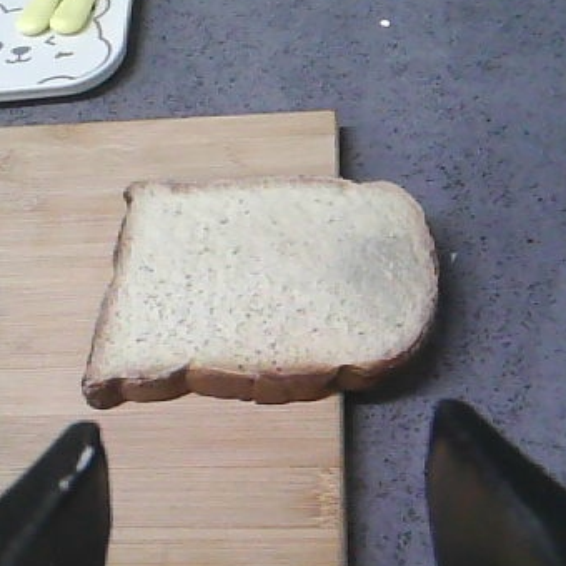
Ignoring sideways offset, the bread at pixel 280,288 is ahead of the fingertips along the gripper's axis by 8 inches.
